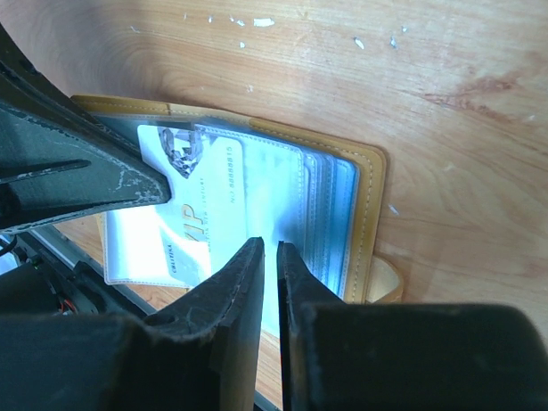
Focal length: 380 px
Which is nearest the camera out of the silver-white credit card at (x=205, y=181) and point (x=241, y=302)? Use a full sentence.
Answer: Comparing the silver-white credit card at (x=205, y=181) and point (x=241, y=302), the smaller distance from the camera belongs to point (x=241, y=302).
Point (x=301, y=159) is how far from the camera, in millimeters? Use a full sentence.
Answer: Measured from the camera, point (x=301, y=159) is 132 mm away.
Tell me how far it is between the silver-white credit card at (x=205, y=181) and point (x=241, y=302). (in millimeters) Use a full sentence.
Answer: The estimated distance from point (x=241, y=302) to the silver-white credit card at (x=205, y=181) is 84 mm.
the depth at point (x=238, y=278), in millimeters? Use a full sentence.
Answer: From where the picture was taken, point (x=238, y=278) is about 103 mm away.
